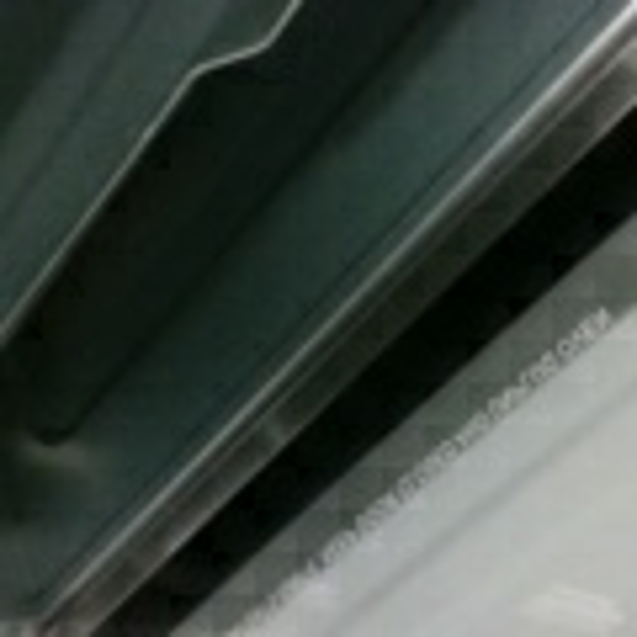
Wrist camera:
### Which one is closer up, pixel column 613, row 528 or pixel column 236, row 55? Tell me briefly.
Pretty sure it's pixel column 236, row 55.

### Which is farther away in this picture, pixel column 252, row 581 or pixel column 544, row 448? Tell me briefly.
It would be pixel column 252, row 581.

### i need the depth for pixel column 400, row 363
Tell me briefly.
It's roughly 207 mm from the lens.

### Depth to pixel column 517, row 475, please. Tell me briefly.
About 191 mm.

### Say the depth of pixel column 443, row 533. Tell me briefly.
Its depth is about 201 mm.

